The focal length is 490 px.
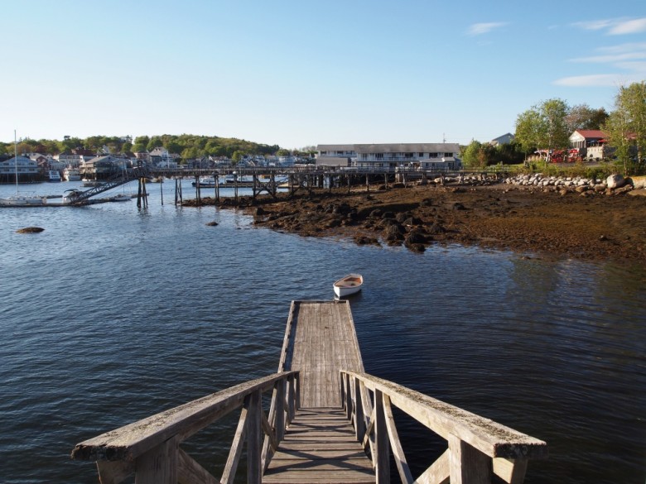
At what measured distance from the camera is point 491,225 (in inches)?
1791

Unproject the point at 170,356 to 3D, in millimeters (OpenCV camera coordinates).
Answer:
(-5912, 4422, 18781)

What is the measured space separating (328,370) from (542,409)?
255 inches

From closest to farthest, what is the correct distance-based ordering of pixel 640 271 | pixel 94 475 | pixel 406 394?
pixel 406 394
pixel 94 475
pixel 640 271

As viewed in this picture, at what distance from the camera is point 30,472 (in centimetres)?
1219

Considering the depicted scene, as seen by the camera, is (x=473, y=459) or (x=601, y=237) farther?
(x=601, y=237)

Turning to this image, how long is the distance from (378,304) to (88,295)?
53.6 feet

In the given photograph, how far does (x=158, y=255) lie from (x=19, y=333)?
18.4 metres

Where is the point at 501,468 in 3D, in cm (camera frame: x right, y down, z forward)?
(115, 147, 314)

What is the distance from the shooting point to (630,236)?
1457 inches

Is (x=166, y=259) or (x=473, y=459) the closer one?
(x=473, y=459)

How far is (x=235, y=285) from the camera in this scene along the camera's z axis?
96.6 feet

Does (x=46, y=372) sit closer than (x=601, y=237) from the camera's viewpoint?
Yes

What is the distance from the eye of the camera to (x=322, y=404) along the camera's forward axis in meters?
12.9

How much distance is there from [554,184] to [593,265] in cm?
4299

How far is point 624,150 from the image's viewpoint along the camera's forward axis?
64062 mm

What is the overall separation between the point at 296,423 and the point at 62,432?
24.6 ft

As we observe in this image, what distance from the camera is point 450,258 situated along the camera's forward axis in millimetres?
34688

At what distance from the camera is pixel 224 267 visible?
34.5 m

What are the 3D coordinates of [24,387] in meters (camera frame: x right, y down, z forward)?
(-10.20, 4.98, 16.58)

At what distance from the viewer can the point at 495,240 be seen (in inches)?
1570

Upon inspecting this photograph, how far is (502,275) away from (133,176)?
66.0 m

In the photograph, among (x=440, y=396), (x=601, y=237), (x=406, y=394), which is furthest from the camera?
(x=601, y=237)
